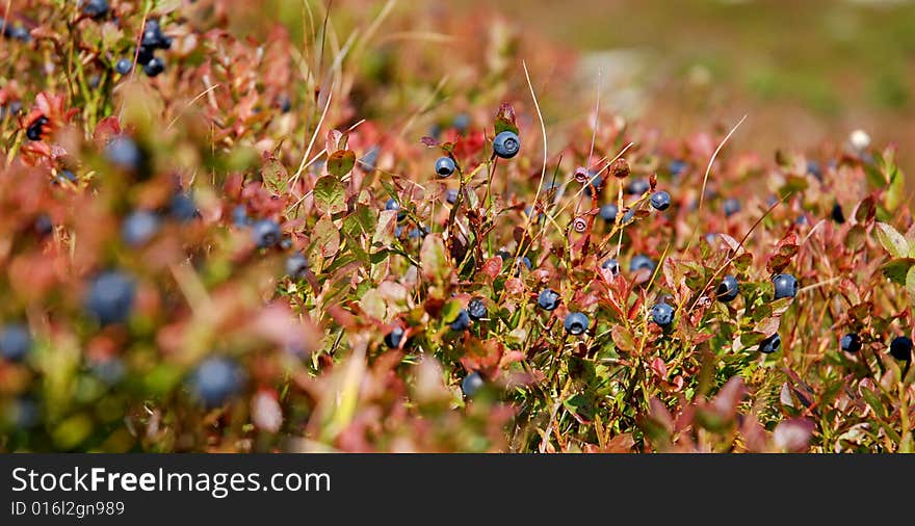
> I'd like the real length of the cluster of blueberries at (x=148, y=51), please. Report lengths in centimeters.
1.5 centimeters
> Next, the distance between the cluster of blueberries at (x=148, y=51) and the blueberry at (x=216, y=380). Report lengths in centimeters.
16.2 centimeters
